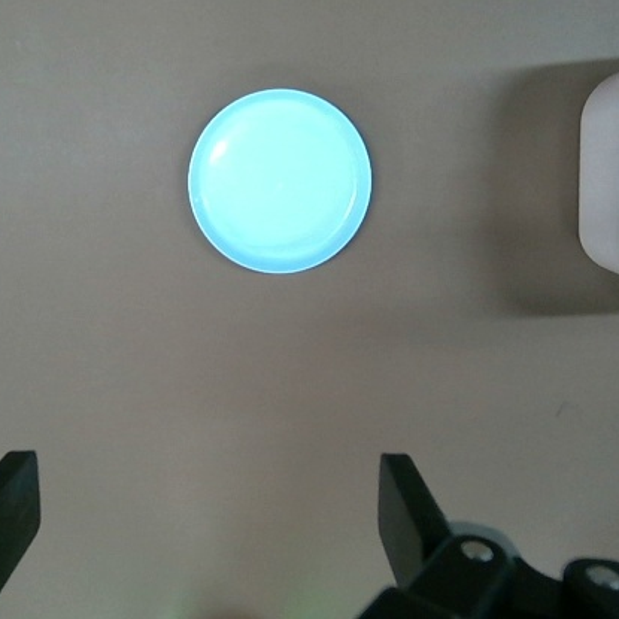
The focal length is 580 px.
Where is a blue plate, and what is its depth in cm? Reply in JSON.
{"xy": [281, 178], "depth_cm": 59.6}
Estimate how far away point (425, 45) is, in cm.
57.4
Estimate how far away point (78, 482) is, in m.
0.673
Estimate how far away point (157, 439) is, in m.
0.659
